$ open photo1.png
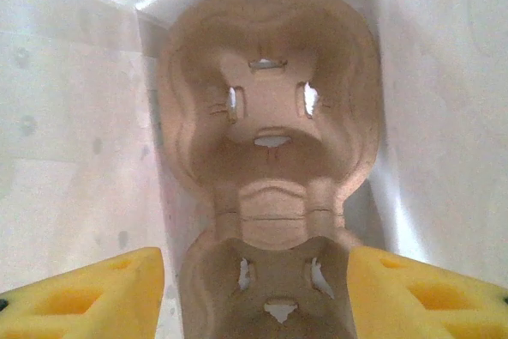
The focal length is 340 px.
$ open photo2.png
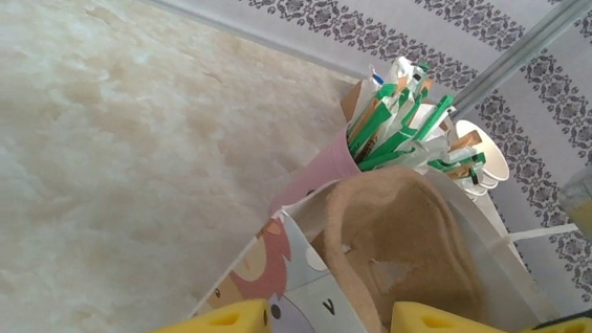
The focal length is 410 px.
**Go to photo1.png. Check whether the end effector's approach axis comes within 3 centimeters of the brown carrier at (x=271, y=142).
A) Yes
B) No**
A

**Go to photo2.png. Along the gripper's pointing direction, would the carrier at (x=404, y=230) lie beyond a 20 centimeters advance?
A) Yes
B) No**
B

